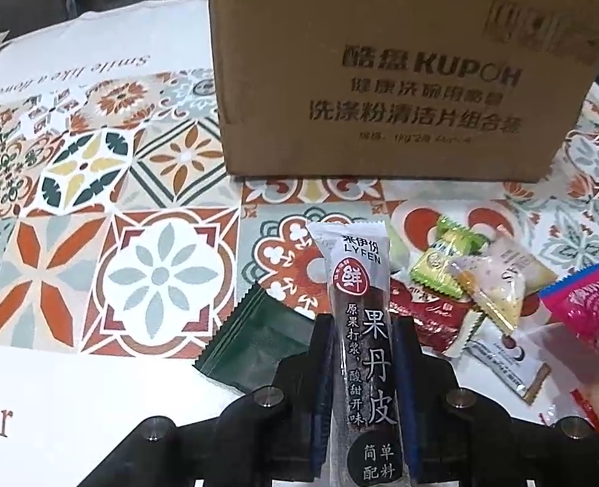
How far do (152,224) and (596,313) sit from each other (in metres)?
0.244

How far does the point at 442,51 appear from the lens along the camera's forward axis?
16.4cm

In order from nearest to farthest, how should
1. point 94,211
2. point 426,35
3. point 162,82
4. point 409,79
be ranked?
1. point 426,35
2. point 409,79
3. point 94,211
4. point 162,82

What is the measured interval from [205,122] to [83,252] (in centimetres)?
14.0

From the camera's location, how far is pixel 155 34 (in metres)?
0.415

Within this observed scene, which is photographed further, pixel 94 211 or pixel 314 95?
pixel 94 211

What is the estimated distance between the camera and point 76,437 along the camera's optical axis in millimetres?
147

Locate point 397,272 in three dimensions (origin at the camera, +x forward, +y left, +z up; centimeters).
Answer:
(20.2, -5.3, -1.6)

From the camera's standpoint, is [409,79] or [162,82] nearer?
[409,79]

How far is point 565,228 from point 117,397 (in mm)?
299

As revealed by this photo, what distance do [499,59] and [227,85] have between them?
0.480 feet

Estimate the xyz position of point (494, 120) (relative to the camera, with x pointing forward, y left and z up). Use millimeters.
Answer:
(199, -117, 75)

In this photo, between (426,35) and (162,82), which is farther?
(162,82)

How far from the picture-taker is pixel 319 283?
200 mm

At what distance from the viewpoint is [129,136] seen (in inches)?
11.05

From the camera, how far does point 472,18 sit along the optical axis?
0.481 ft

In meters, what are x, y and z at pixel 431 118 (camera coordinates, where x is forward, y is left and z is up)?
(0.200, -0.075, 0.073)

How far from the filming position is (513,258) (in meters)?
0.177

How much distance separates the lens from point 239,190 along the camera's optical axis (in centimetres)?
24.1

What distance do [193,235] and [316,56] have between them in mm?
122

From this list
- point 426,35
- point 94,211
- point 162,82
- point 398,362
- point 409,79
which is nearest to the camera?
point 398,362

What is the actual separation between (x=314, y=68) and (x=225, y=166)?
4.08 inches

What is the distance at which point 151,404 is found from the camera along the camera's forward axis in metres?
0.161
